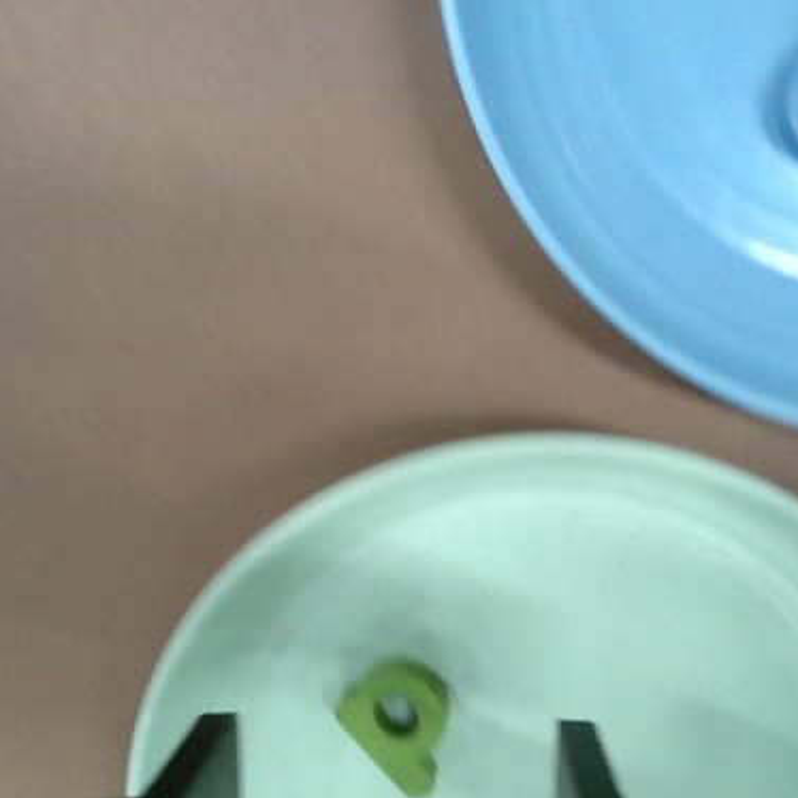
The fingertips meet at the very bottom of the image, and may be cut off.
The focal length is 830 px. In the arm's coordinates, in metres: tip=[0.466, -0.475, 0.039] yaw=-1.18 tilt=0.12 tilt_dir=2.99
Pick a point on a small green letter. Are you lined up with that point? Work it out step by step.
Small green letter: pixel (400, 724)
Going straight down, the gripper lands at: (413, 704)
Gap right in the image ≈ -0.004 m
Gap up in the image ≈ -0.007 m
Image right, in the arm's axes = (cos(yaw), sin(yaw)) = (cos(-1.18), sin(-1.18)) = (0.381, -0.925)
Image up, in the arm's axes = (-sin(yaw), cos(yaw)) = (0.925, 0.381)
Move = gap right · image right + gap up · image up = -0.004 · (0.381, -0.925) + (-0.007) · (0.925, 0.381) = (-0.008, 0.001) m
Goal = tip + move = (0.466, -0.475) + (-0.008, 0.001) = (0.458, -0.474) m
Distance to move = √((-0.008)² + 0.001²) = 0.008 m
Lined up (within 0.02 m)? 0.008 < 0.02, so yes
